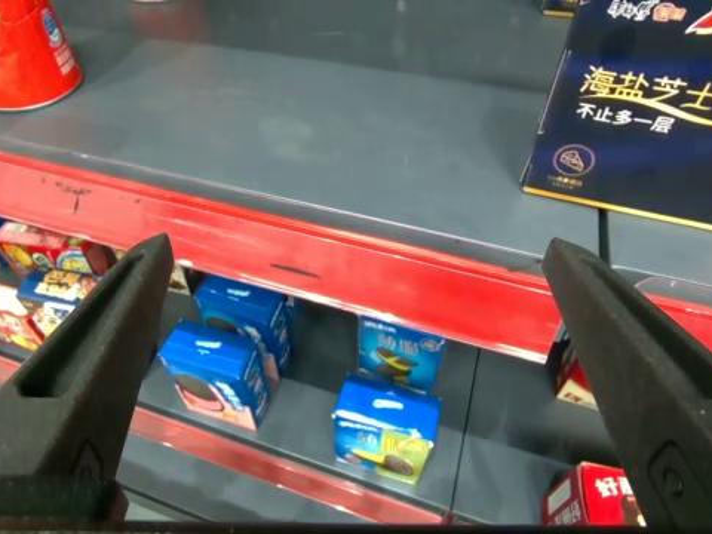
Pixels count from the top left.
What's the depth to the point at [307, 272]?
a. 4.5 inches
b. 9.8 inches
b
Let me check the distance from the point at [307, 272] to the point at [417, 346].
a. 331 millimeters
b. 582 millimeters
a
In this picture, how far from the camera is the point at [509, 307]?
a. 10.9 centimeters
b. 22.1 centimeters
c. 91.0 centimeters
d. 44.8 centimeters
b
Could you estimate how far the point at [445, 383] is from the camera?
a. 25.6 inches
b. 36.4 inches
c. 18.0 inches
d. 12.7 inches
a
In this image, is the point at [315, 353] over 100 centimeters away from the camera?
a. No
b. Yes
a
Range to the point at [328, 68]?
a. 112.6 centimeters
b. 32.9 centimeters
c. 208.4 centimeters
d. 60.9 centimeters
b
